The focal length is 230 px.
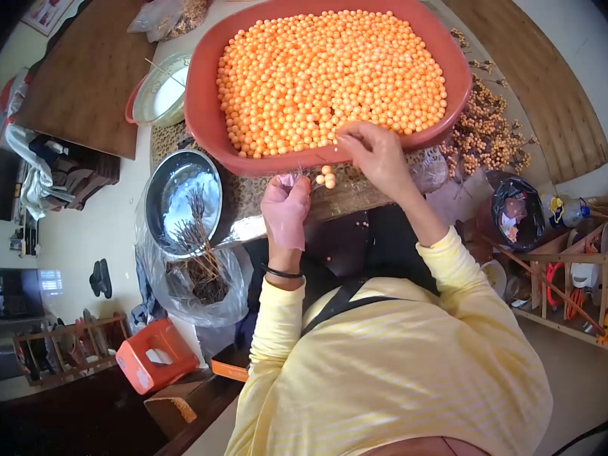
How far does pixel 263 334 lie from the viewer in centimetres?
33.9

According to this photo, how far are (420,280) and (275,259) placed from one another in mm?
310

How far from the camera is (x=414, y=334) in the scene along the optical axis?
0.747 feet

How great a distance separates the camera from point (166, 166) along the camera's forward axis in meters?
0.41

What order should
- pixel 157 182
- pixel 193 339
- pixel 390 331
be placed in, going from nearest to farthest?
pixel 390 331
pixel 157 182
pixel 193 339

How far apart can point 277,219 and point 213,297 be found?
703 mm

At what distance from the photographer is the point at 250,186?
16.07 inches

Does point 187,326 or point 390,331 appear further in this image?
point 187,326

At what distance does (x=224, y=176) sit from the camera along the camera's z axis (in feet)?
1.36

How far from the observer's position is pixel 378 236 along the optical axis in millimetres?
482

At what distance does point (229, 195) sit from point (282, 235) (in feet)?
0.53

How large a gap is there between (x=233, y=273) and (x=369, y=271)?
470 mm

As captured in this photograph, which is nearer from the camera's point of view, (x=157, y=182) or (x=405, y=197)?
(x=405, y=197)

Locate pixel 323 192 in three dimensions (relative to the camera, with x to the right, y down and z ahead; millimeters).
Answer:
(33, -59, 389)

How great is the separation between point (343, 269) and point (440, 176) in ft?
1.90

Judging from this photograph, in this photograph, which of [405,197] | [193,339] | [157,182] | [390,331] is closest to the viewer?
[390,331]

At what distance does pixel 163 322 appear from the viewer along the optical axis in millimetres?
955

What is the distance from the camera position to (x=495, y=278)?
60.4 centimetres

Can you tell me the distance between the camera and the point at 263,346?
0.33 metres

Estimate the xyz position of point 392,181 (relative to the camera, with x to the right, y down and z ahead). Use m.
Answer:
(0.113, -0.060, 0.278)

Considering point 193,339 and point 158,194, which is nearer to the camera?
point 158,194

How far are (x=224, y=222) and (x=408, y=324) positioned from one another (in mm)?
345

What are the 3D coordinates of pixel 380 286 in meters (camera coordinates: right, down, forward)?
(0.123, 0.094, 0.354)
